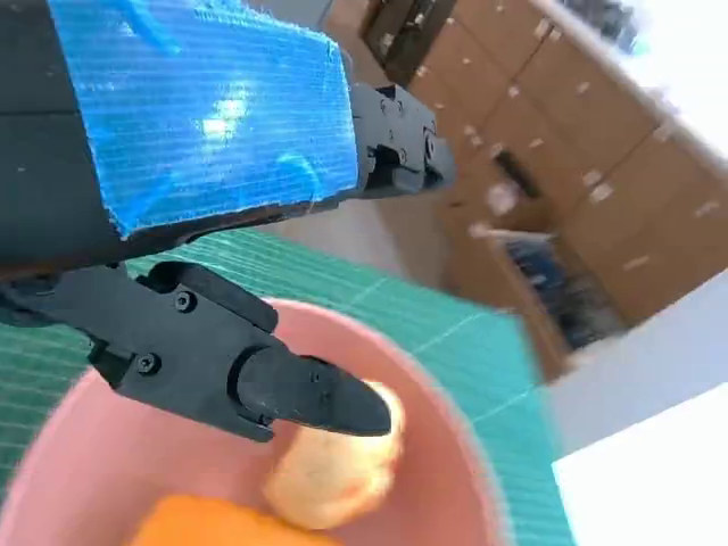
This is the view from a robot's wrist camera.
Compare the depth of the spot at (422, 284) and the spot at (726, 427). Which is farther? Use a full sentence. In this photo, of the spot at (422, 284) and the spot at (726, 427), the more distant one is the spot at (422, 284).
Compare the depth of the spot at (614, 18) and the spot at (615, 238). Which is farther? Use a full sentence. In this photo, of the spot at (614, 18) and the spot at (615, 238), the more distant one is the spot at (614, 18).
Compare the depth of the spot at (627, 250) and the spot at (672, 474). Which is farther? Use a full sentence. In this photo, of the spot at (627, 250) and the spot at (672, 474), the more distant one is the spot at (627, 250).
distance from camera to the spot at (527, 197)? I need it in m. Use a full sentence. Relative to the camera, the spot at (527, 197) sits at a depth of 1.63 m.
